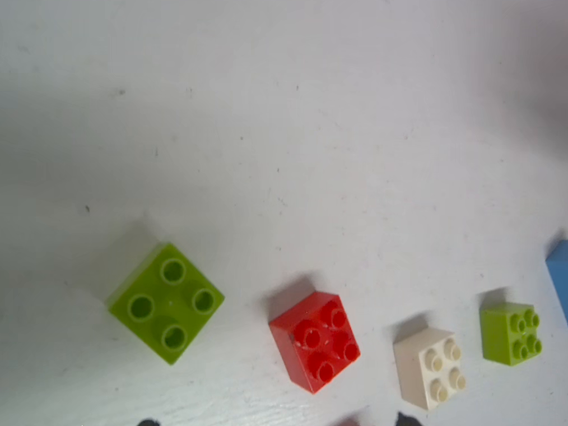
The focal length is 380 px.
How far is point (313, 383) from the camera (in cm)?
17.1
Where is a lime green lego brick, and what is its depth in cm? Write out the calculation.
Pixel: (165, 301)
Edges: (134, 271), (199, 331)
Span in pixels = √((199 − 134)² + (331 − 271)²) = 88 px
True span ≈ 3.3 cm
Depth = focal length × true span / span in pixels = 380 × 3.3 / 88 = 14.2 cm
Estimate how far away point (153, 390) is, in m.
0.155
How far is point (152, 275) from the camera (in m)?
0.140
